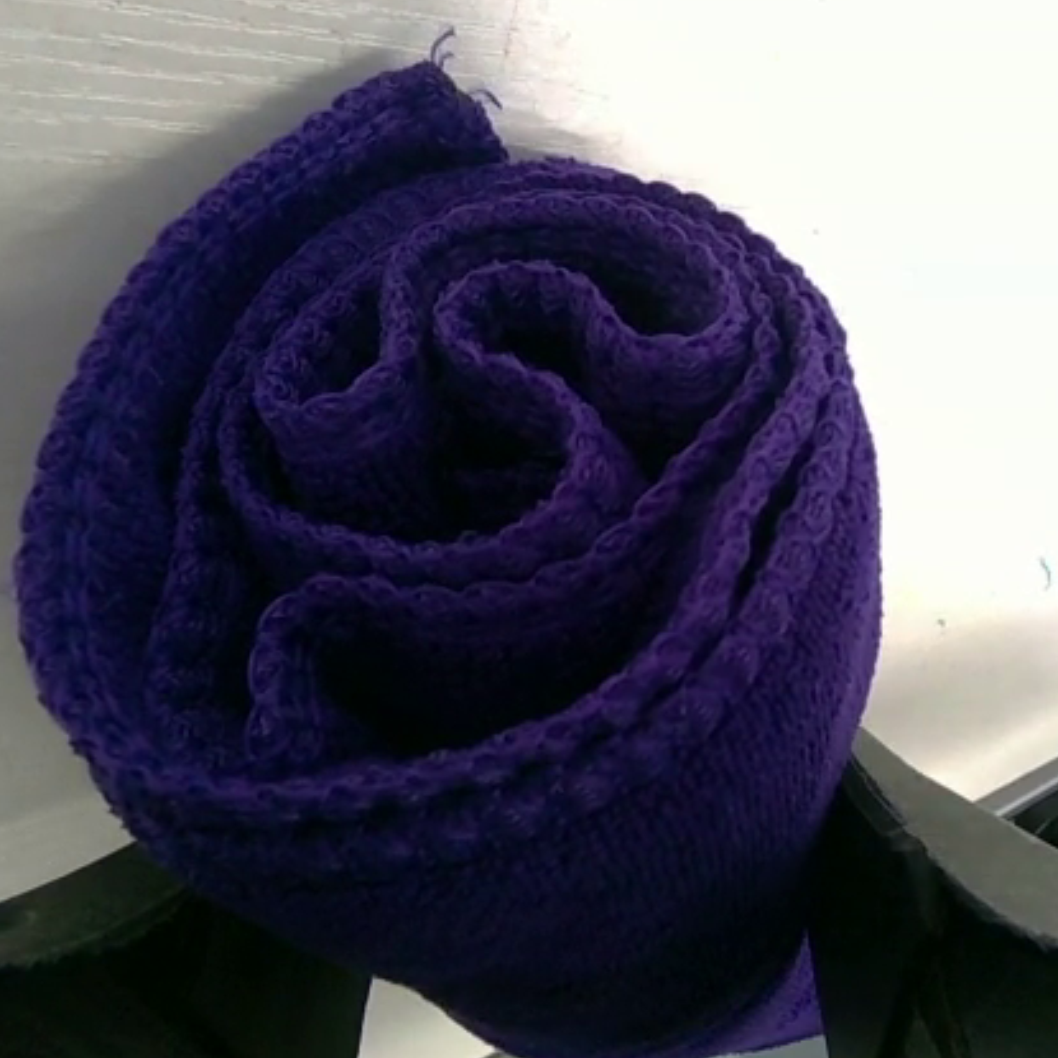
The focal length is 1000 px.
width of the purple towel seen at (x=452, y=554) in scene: 0.072 metres
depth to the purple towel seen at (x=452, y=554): 0.074 metres
